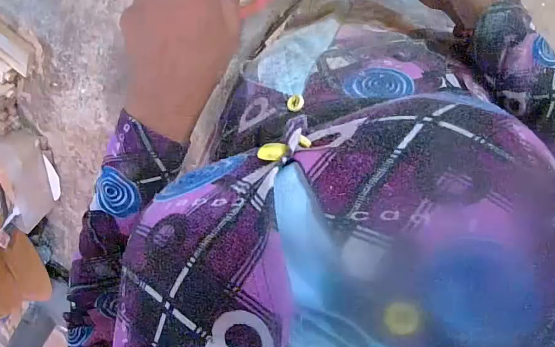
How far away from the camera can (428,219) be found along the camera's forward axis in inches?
5.24

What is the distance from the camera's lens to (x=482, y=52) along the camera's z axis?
0.25 m

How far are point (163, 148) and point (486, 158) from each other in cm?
19.5

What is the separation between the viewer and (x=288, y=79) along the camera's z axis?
0.27 meters

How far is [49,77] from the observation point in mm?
467

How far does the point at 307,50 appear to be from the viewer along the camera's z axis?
0.29m

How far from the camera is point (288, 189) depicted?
0.525 feet

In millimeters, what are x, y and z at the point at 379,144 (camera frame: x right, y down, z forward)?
(43, -12, 156)

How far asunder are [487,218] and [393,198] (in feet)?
0.12

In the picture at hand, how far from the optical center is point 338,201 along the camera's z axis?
0.15m

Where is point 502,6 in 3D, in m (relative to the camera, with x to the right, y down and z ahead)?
(0.163, -0.123, 0.224)

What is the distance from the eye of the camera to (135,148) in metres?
0.24

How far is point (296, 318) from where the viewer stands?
13.3 centimetres

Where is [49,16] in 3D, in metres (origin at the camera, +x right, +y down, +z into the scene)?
(-0.316, -0.204, 0.414)
